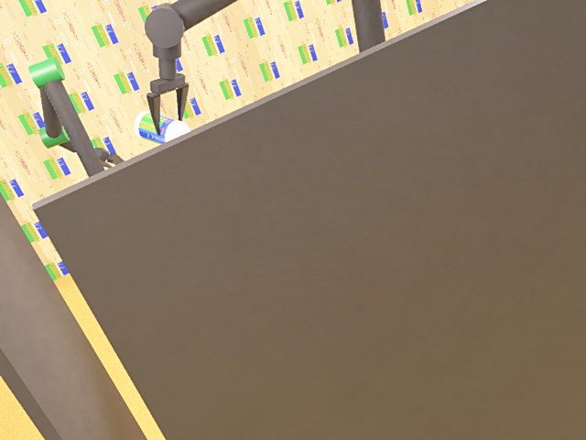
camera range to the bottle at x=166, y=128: 1.6 meters
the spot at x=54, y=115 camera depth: 1.5 meters
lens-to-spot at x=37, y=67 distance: 1.4 meters
